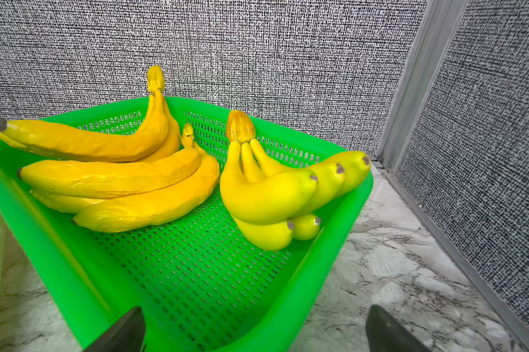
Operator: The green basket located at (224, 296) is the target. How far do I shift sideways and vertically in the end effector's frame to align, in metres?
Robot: left by 0.031 metres, down by 0.088 metres
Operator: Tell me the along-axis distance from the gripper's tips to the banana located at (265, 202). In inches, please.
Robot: about 4.0 inches
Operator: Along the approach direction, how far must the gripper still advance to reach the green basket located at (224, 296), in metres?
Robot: about 0.086 metres
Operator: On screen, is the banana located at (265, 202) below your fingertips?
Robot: no
